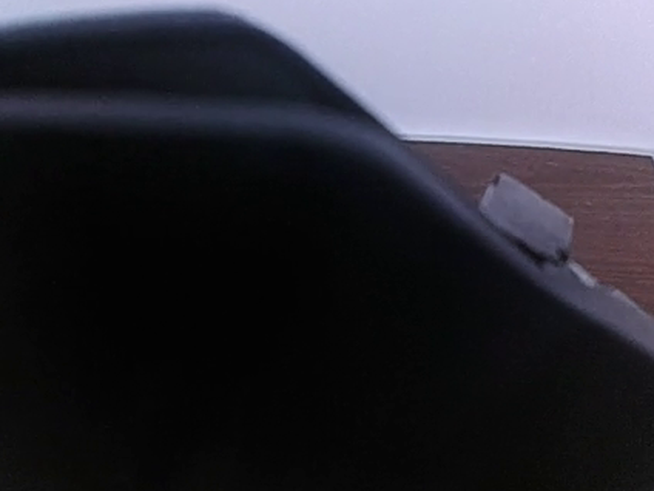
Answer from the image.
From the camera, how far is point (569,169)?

The camera is separated from point (569,169) by 55.0 centimetres.

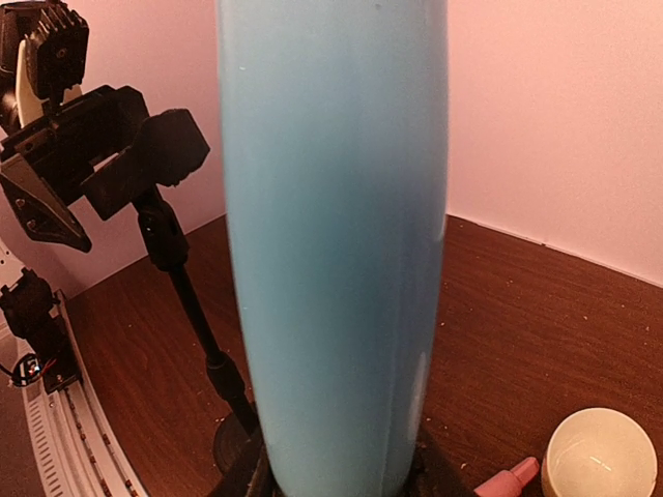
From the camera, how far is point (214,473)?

The camera is separated from point (214,473) by 29.9 centimetres.

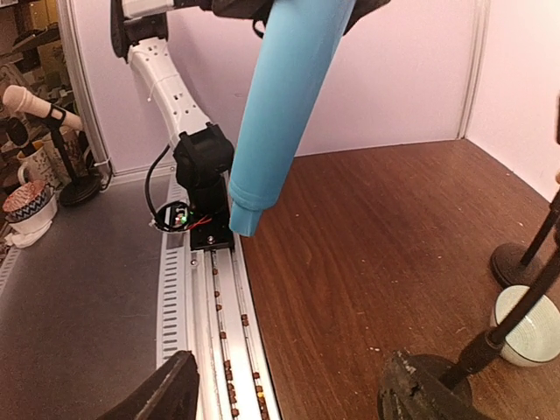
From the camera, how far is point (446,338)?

The camera is separated from point (446,338) by 30.6 centimetres.

